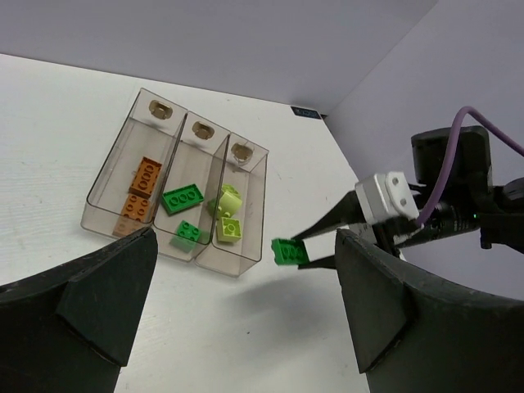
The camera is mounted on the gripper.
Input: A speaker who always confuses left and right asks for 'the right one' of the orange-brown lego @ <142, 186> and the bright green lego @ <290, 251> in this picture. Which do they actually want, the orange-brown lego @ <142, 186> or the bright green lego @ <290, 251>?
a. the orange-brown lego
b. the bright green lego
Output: a. the orange-brown lego
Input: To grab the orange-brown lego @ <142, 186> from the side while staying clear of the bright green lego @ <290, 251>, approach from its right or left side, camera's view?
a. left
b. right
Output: a. left
